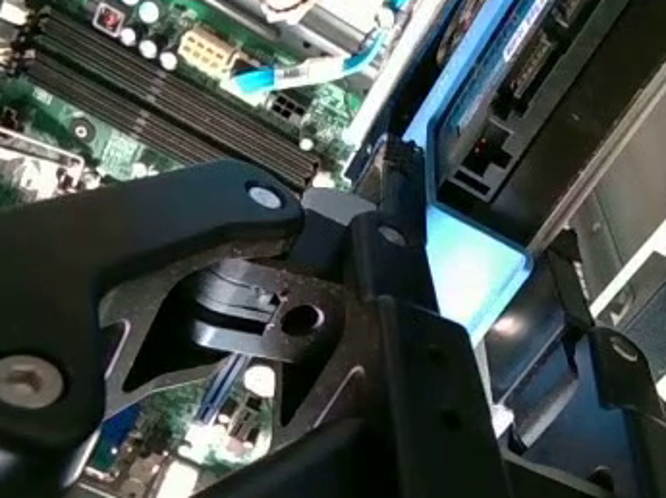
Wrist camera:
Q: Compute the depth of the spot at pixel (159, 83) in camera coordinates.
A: The depth is 34.1 cm.
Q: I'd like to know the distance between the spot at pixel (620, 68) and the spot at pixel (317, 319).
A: Estimated: 7.3 cm.
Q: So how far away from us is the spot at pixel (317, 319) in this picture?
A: About 11.1 cm from the camera.
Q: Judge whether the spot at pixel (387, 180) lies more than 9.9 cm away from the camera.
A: yes
